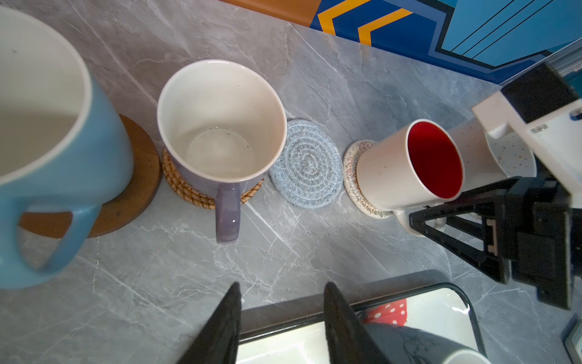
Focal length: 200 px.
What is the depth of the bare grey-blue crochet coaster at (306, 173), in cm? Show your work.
Actual size ≈ 10.4 cm
Edge pixels: (295, 205), (323, 131)
Size in the image = √((323 − 295)² + (205 − 131)²) = 79 px
Distance = focal length × actual size / size in the image = 200 × 10.4 / 79 = 26.3 cm
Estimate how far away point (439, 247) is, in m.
0.301
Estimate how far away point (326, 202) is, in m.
0.251
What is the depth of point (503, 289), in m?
0.323
